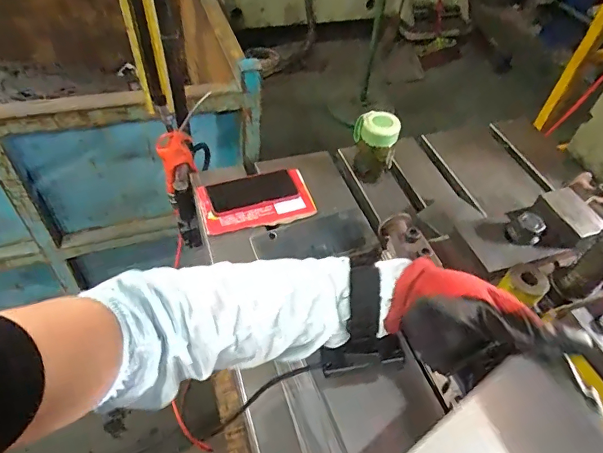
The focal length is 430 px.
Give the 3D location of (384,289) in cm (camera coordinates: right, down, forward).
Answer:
(6.3, 4.8, 33.1)

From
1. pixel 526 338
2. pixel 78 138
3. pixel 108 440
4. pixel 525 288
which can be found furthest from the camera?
pixel 108 440

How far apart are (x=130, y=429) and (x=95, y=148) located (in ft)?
3.278

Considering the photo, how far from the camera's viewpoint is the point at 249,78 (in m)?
1.001

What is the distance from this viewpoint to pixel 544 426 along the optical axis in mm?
286

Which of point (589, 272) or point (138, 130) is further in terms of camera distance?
point (138, 130)

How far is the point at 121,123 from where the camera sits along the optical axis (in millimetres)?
1001

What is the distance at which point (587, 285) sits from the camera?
0.503 metres

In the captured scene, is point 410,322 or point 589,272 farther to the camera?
point 589,272

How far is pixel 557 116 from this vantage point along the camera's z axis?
1.157 meters

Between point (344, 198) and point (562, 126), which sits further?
point (562, 126)

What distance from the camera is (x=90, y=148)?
1.048 metres

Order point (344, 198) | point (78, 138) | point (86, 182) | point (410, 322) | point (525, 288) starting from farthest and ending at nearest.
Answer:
point (86, 182), point (78, 138), point (344, 198), point (525, 288), point (410, 322)

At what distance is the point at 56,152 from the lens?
1029mm

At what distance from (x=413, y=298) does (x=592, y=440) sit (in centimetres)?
13.8

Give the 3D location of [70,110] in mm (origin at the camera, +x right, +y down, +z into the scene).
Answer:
(-496, -248, 925)

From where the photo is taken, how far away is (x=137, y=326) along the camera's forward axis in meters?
0.292

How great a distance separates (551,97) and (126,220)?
122.2 centimetres

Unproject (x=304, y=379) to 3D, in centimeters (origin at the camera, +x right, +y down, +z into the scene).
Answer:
(0.4, 19.3, 54.7)

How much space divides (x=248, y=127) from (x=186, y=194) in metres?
0.317

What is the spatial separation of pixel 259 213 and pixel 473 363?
20.01 inches

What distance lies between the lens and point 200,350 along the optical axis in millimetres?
320
